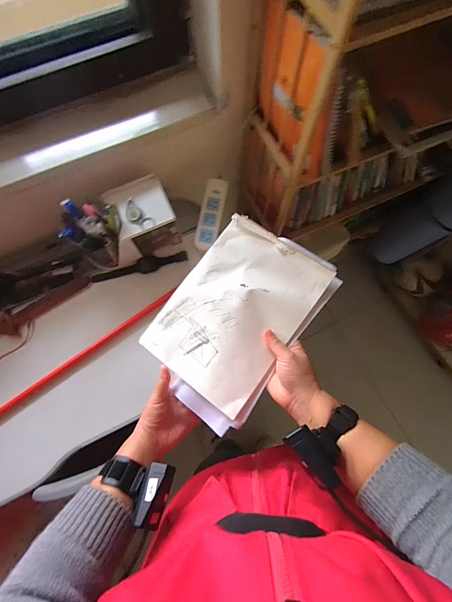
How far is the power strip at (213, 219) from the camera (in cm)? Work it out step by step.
Edge pixels: (218, 178), (203, 252)
Physical size ≈ 18.9 cm
Size in pixels = √((218 − 203)² + (252 − 178)²) = 76 px
Focal length ≈ 300 px
Distance = focal length × physical size / size in pixels = 300 × 18.9 / 76 = 74.6 cm
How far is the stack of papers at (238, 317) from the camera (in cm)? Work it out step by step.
Edge pixels: (290, 239), (178, 400)
Physical size ≈ 30.2 cm
Size in pixels = √((290 − 178)² + (400 − 239)²) = 196 px
Distance = focal length × physical size / size in pixels = 300 × 30.2 / 196 = 46.2 cm
